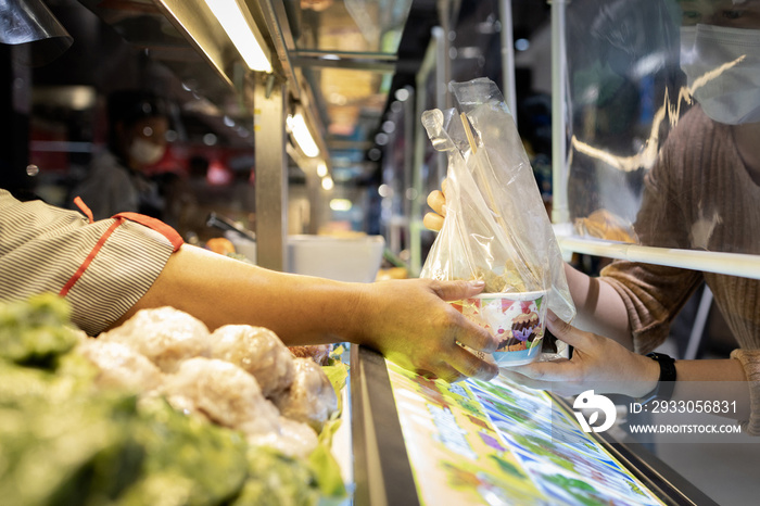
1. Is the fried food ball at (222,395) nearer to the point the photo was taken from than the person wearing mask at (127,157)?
yes
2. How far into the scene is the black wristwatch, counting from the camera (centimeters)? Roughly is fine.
80 cm
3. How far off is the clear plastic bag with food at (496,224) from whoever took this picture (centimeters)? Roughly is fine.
69 cm
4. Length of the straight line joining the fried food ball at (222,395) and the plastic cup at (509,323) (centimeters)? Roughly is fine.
31 cm
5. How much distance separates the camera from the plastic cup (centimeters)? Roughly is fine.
62 cm
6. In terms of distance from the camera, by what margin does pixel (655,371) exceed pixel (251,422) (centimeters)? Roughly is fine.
36 cm
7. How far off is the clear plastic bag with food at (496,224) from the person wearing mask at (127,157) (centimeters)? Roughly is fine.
171 cm
